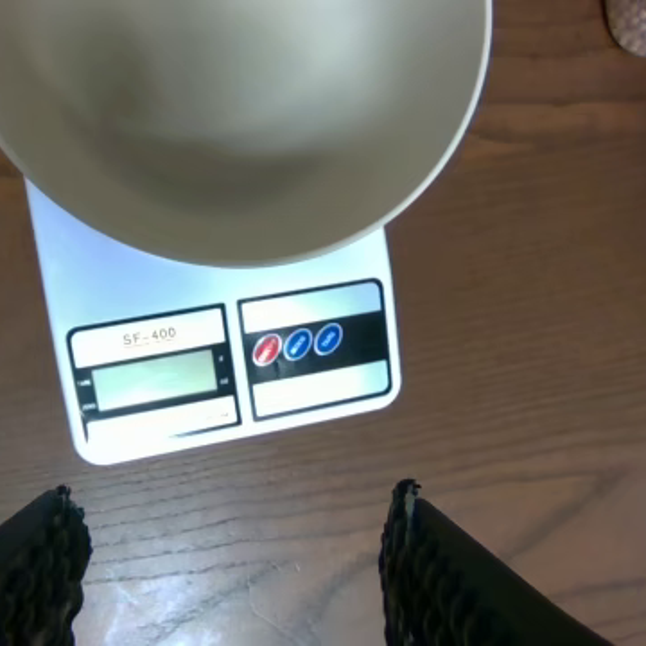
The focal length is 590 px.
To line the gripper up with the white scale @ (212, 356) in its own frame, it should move 11 mm left and 54 mm down.
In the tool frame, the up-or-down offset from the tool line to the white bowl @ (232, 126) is 40 mm up.
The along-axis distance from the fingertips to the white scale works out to 154 mm.
